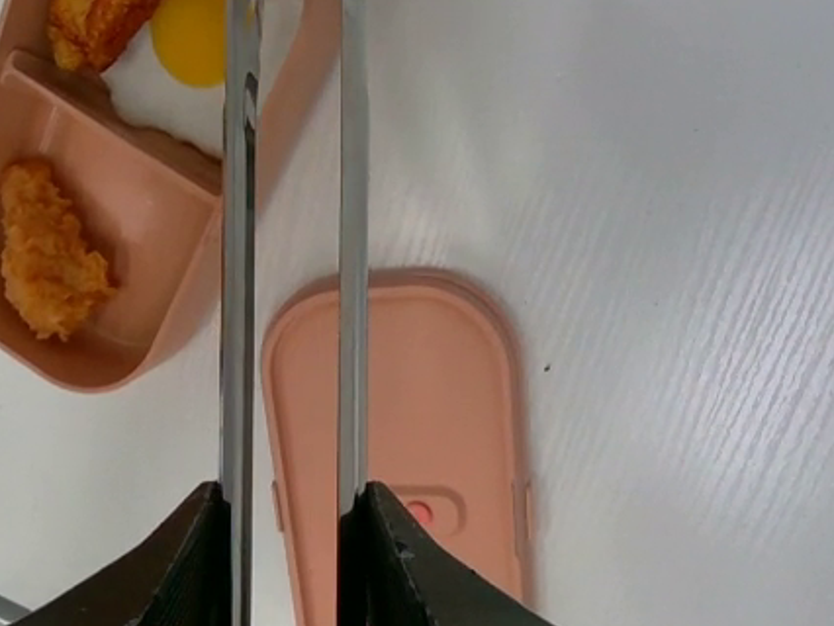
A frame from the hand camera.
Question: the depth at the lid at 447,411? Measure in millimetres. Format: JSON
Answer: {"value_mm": 285}

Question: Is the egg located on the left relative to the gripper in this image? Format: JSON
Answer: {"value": true}

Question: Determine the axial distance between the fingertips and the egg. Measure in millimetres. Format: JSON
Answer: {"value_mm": 186}

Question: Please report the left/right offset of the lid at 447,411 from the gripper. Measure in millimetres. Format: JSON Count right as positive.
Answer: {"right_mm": 55}

